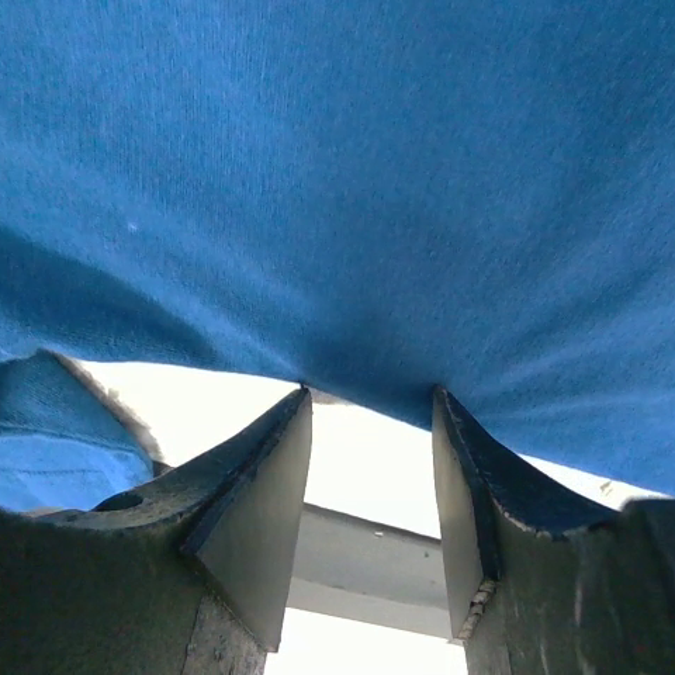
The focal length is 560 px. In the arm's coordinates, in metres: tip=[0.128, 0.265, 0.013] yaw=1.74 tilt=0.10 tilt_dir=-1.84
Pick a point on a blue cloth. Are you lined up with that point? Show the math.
Blue cloth: pixel (549, 210)
Going straight down, the gripper lands at: (370, 394)
Offset right in the image ≈ 0.035 m
Offset up in the image ≈ 0.062 m
Image right, in the arm's axes = (cos(yaw), sin(yaw)) = (cos(1.74), sin(1.74)) = (-0.168, 0.986)
Image up, in the arm's axes = (-sin(yaw), cos(yaw)) = (-0.986, -0.168)
Move = offset right * image right + offset up * image up = 0.035 * (-0.168, 0.986) + 0.062 * (-0.986, -0.168) = (-0.067, 0.024) m
Goal = tip + move = (0.128, 0.265) + (-0.067, 0.024) = (0.061, 0.289) m
Length of the move = sqrt((-0.067)^2 + 0.024^2) = 0.071 m
Lined up (within 0.02 m)? 0.071 >= 0.02, so no
